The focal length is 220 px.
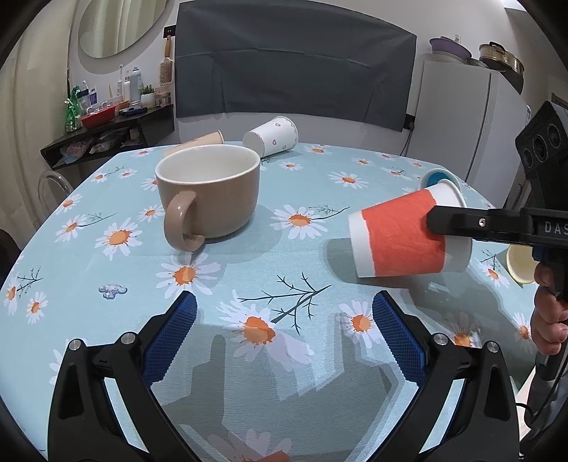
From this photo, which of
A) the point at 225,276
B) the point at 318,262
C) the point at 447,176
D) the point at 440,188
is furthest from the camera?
the point at 447,176

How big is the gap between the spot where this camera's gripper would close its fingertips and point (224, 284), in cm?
5.5

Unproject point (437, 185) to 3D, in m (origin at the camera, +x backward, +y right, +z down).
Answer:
(-0.134, 0.117, -0.035)

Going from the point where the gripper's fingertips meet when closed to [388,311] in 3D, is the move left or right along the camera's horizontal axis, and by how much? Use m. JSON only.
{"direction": "right", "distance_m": 0.050}

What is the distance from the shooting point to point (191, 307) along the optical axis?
0.104 m

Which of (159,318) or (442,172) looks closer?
(159,318)

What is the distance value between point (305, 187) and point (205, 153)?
0.483ft

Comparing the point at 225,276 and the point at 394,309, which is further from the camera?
the point at 225,276

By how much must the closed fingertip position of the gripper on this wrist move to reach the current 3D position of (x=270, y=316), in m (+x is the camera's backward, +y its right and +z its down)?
(-0.013, -0.009, 0.024)

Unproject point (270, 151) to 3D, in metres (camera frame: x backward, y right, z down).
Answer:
(-0.373, -0.022, -0.143)

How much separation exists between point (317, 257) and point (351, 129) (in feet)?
3.249

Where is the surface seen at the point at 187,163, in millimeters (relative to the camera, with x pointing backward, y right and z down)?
(-208, -101, -72)

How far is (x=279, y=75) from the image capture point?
2.561 ft

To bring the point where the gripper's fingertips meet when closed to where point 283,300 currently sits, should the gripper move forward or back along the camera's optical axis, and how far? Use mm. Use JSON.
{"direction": "forward", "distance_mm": 25}

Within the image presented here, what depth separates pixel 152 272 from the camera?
160 millimetres

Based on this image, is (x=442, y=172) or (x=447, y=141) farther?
(x=447, y=141)

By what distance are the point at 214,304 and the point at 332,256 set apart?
111 mm

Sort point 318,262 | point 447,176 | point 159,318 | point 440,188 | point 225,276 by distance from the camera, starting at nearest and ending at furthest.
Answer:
point 159,318
point 440,188
point 225,276
point 318,262
point 447,176

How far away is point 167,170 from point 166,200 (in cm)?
4.5

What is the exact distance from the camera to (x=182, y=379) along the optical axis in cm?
9.9

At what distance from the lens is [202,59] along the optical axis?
0.687m

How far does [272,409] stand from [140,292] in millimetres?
129

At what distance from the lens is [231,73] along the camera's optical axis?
2.455 ft

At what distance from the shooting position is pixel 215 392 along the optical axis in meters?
0.097

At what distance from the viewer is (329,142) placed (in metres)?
1.006

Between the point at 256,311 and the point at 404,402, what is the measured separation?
0.404 feet

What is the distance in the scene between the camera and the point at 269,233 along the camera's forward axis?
0.711 feet
